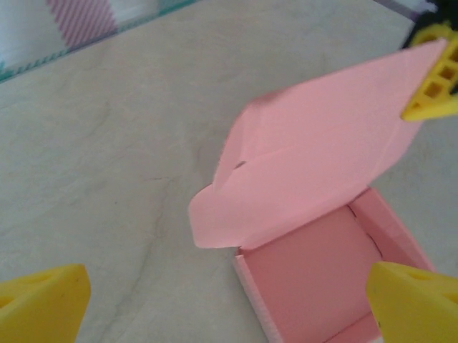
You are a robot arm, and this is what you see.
**What lateral direction should the gripper take to approach the lid located at <305, 146>?**
right

**Would you say my fingertips are to the left of the paper box located at <288, 199>? True or false?**
true

**Which way, up or down in the image, would the paper box located at <288, 199> have to slide to end up at the lid located at <305, 146>?**
up

